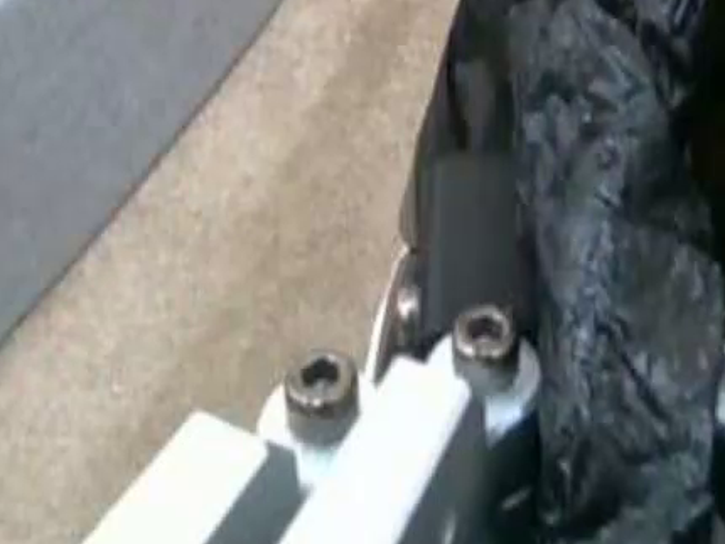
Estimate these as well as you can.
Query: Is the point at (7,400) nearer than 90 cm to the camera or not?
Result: yes
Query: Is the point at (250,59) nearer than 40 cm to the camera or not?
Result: no
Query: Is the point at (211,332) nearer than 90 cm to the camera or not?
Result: yes
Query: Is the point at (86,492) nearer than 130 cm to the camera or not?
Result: yes
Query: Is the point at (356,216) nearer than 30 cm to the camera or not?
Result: no
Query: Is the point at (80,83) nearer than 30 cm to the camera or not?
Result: no
